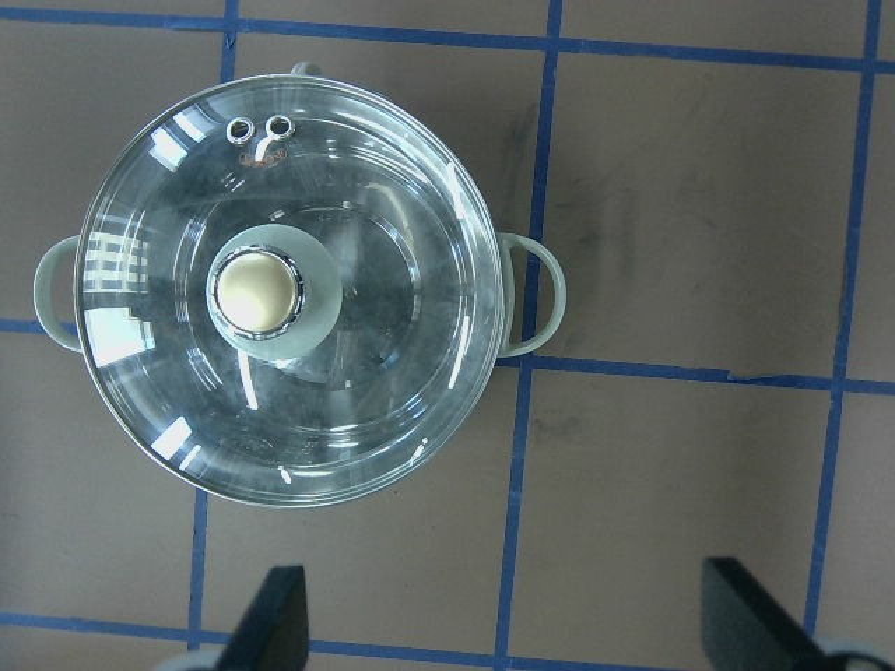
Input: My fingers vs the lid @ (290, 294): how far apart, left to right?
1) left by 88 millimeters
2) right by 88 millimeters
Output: 1
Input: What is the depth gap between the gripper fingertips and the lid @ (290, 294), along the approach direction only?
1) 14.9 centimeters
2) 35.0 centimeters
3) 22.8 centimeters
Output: 1
